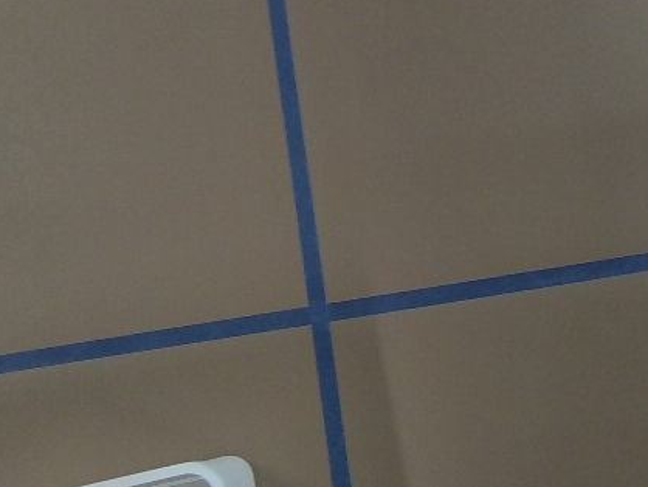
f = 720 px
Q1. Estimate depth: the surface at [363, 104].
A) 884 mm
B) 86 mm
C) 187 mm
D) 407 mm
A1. D) 407 mm

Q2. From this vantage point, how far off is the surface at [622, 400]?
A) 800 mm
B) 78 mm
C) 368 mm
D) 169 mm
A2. C) 368 mm

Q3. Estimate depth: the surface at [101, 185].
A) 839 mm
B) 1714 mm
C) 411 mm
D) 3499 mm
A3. C) 411 mm

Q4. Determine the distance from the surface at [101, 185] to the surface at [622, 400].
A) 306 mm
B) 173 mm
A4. A) 306 mm

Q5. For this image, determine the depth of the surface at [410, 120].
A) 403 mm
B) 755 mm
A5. A) 403 mm

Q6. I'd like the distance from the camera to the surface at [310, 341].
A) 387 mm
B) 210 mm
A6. A) 387 mm

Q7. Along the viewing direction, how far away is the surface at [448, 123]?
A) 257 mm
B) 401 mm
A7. B) 401 mm

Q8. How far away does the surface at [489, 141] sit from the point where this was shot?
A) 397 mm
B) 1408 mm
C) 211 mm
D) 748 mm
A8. A) 397 mm

